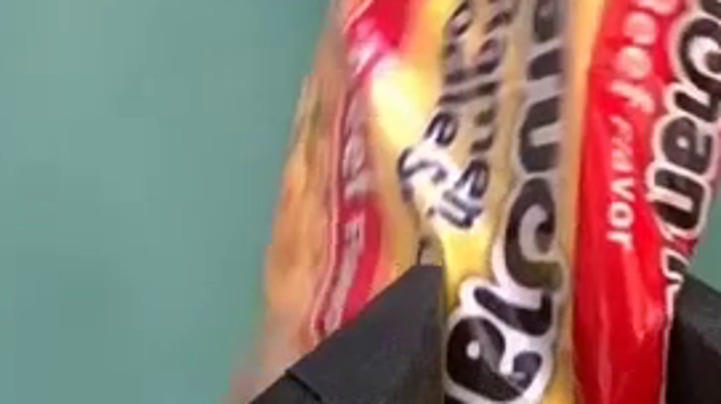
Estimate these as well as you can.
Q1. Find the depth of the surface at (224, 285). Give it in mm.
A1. 215 mm.

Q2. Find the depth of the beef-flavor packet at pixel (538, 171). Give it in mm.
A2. 97 mm.

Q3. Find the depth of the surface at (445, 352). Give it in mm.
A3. 97 mm.

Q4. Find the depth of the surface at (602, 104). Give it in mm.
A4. 92 mm.

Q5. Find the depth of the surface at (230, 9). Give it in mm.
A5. 232 mm.

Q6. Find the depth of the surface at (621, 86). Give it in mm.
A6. 92 mm.

